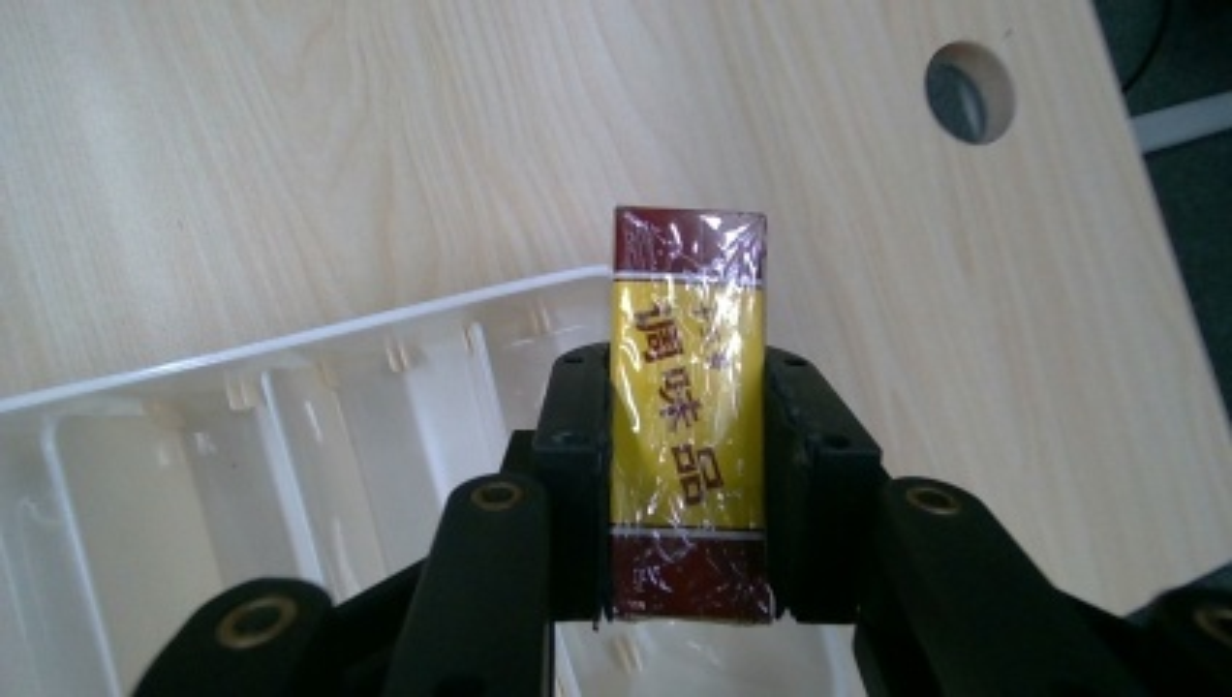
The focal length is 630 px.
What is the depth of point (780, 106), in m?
0.267
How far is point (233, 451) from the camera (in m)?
0.212
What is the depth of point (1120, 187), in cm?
30.1
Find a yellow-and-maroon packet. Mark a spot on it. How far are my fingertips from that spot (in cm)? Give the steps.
Where the fingertips would meet: pixel (665, 385), depth ≈ 11.2 cm
Yellow-and-maroon packet: pixel (690, 254), depth ≈ 9.4 cm
Ahead = object depth - fingertip depth = 9.4 - 11.2 = -1.8 cm
Right of the fingertips ≈ 0.2 cm
Down from the fingertips ≈ -2.0 cm
Straight-line distance = √(ahead² + right² + down²) = √((-1.8)² + 0.2² + (-2.0)²) = 2.7 cm
